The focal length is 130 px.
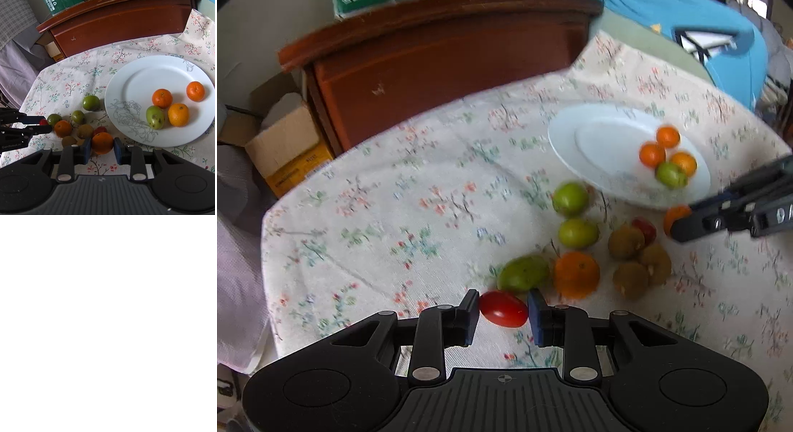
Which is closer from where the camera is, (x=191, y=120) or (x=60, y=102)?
(x=191, y=120)

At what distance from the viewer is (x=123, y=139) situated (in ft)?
0.61

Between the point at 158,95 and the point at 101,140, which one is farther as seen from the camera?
the point at 158,95

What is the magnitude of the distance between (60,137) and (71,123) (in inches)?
1.43

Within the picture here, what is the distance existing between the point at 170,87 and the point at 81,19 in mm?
292

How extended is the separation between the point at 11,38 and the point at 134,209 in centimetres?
67.2

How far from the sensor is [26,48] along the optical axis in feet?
1.47

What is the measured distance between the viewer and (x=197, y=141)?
0.476 feet

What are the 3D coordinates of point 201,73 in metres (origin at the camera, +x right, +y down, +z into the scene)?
(0.183, -0.067, 0.192)

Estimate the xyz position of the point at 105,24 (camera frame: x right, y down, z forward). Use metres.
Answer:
(-0.002, -0.234, 0.305)

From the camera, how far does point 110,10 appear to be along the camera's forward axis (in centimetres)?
26.5

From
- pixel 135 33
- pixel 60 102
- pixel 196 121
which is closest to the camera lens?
pixel 196 121

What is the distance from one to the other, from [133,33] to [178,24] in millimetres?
142

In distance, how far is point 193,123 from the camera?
15.3 centimetres

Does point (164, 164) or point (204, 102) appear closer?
point (164, 164)

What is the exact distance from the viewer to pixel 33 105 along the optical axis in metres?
0.33

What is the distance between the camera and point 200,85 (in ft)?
0.52

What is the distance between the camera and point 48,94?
1.089 feet

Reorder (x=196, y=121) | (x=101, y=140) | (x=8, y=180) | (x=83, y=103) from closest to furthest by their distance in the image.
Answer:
(x=8, y=180), (x=101, y=140), (x=196, y=121), (x=83, y=103)

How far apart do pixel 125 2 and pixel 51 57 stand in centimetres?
43.6

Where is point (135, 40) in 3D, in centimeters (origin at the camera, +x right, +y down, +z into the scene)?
(8.5, -19.6, 33.4)

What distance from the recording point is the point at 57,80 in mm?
362

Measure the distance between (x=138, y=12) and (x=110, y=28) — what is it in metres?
0.09
